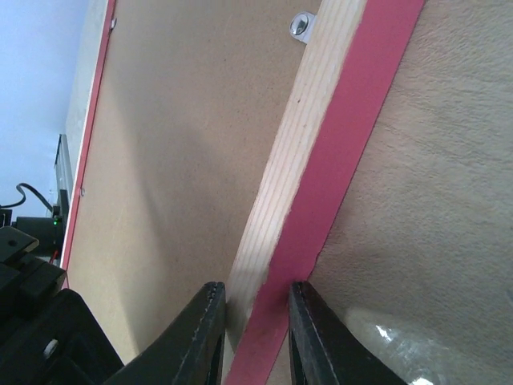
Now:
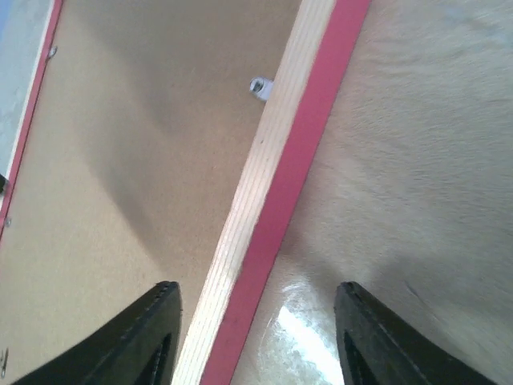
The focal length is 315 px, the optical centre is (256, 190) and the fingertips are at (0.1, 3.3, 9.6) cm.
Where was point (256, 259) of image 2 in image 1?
[289, 257]
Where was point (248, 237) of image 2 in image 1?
[277, 229]
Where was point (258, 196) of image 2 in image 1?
[291, 175]
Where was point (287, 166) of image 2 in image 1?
[333, 132]
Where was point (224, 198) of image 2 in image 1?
[256, 176]
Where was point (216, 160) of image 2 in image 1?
[250, 129]
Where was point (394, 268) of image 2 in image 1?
[490, 269]
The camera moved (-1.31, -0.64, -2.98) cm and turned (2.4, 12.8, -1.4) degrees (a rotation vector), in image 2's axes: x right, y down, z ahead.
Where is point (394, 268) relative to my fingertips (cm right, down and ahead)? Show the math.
In image 1: (490, 269)
Lens distortion: small
With the camera's turn undone = (490, 269) rotated by (-2.4, -12.8, 1.4) degrees = (395, 277)
Shift in y = 277 − 268 = 9 px, too small to triangulate
Depth ≈ 9.5 cm
Right of the camera = (x − centre x) × depth ÷ focal length = (394 − 256) × 9.5 ÷ 315 = 4.2 cm
Down from the camera = (y − centre y) × depth ÷ focal length = (268 − 190) × 9.5 ÷ 315 = 2.4 cm
From the fingertips = (right, down, depth) − fingertips = (4.2, 2.4, 9.5) − (0.1, 3.3, 9.6) = (4.1, -0.9, -0.1) cm
Between the fingers? maybe
